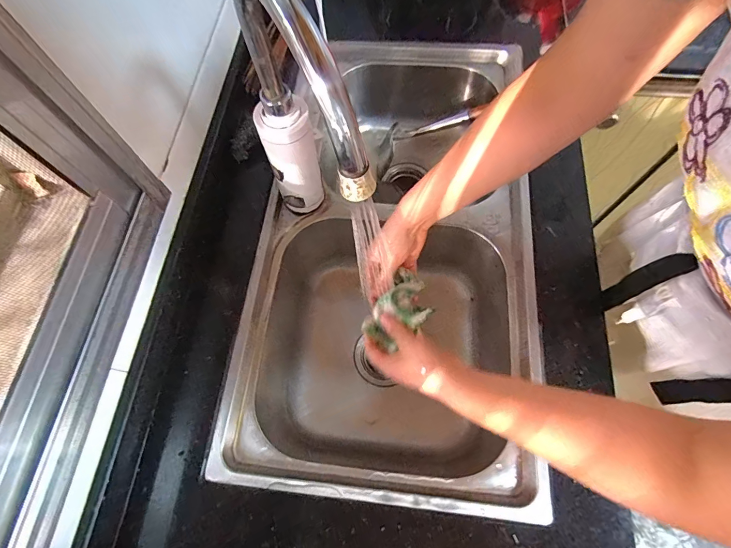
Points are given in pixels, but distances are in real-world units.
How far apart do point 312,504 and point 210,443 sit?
0.143m

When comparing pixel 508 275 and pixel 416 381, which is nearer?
pixel 416 381

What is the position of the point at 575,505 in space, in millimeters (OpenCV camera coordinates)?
(233, 257, 417)

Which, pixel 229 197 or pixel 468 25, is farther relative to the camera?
pixel 468 25

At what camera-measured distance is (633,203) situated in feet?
3.323

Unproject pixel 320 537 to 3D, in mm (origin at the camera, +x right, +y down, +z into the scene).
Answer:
(-50, 290, 415)

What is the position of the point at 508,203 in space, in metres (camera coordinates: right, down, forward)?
(0.219, -0.107, 0.573)

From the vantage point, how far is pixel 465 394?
1.263 ft

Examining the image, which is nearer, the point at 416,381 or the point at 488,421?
the point at 488,421

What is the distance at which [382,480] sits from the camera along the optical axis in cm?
44.7

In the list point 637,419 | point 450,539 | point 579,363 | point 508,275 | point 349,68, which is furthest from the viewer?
point 349,68

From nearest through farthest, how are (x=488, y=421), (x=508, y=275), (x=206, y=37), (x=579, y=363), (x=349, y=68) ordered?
(x=488, y=421) → (x=579, y=363) → (x=508, y=275) → (x=349, y=68) → (x=206, y=37)

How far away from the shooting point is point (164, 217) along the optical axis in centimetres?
48.7

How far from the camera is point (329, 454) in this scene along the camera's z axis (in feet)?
1.903

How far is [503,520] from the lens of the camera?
1.369ft

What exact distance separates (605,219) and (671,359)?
0.763m

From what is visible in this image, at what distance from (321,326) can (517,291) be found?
362 mm

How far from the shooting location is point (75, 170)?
0.375 m

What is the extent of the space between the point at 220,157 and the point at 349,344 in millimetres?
398

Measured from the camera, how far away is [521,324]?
51.8cm

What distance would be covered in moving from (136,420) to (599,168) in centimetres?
108.8

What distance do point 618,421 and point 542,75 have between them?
326mm

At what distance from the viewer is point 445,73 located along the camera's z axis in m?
0.738
